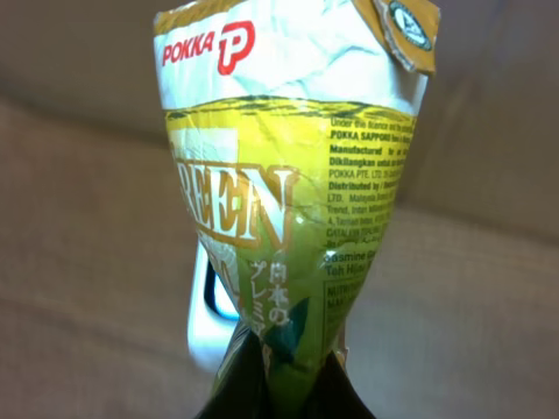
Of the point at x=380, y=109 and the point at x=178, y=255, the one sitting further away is the point at x=178, y=255.
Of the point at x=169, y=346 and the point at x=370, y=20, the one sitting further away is the point at x=169, y=346.
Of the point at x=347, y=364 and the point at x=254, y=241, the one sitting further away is the point at x=347, y=364.
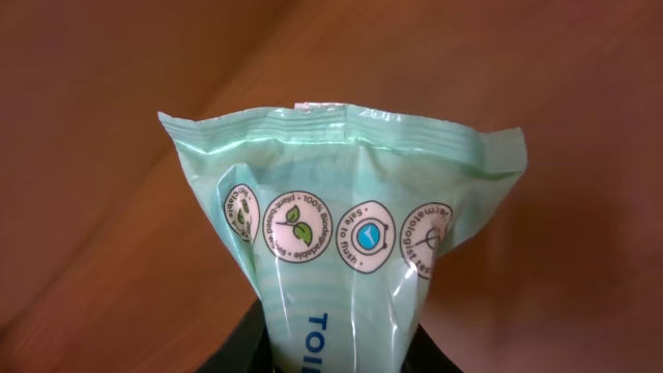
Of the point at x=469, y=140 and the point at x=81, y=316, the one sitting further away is the point at x=81, y=316.
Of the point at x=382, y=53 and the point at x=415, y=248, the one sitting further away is the point at x=382, y=53.
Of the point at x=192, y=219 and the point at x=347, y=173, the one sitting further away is the point at x=192, y=219.
